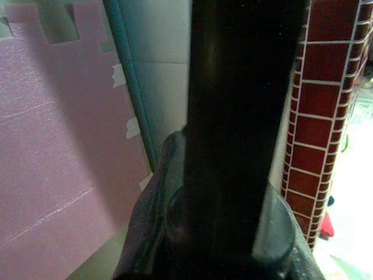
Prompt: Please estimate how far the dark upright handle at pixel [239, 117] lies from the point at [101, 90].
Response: 39 cm.

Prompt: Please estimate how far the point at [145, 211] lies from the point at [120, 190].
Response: 43 cm.

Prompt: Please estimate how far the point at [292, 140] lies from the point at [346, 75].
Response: 12 cm.

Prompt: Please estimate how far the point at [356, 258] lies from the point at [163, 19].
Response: 96 cm.

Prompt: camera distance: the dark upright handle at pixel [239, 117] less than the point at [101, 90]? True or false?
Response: True.

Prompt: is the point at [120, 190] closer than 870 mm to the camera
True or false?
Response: True.

